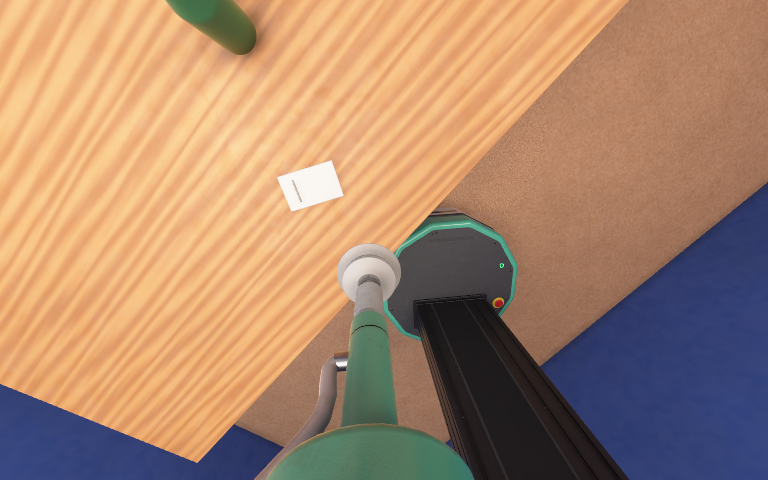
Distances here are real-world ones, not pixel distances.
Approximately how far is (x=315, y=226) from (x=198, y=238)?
18.1 centimetres

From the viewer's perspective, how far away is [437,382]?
30.49 inches

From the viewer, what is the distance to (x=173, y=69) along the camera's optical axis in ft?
1.127

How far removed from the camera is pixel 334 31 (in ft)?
1.125

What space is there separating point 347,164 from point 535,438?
2.172ft

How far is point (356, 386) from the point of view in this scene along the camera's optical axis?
8.8cm

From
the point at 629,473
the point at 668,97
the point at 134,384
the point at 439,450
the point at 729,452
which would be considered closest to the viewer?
the point at 439,450

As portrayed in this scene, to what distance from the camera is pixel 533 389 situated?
2.211 feet

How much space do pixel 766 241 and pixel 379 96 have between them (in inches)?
72.33

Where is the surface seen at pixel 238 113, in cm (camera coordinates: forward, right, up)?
(36.5, -19.7, 17.2)

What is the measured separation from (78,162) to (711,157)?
6.884 feet

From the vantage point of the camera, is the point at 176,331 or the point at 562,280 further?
the point at 562,280

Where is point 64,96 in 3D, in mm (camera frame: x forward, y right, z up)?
(344, -408, 183)

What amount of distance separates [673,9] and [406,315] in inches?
60.51

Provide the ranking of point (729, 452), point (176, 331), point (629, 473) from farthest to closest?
point (629, 473), point (729, 452), point (176, 331)

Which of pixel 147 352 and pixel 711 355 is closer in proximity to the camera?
pixel 147 352

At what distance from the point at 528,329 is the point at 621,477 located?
1041mm

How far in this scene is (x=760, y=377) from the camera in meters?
0.951

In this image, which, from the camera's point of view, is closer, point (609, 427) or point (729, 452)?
point (729, 452)

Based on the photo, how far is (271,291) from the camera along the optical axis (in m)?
0.458

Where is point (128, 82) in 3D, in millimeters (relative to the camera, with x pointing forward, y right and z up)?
(344, -327, 201)

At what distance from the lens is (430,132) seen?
1.287 ft

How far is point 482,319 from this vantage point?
0.937 meters
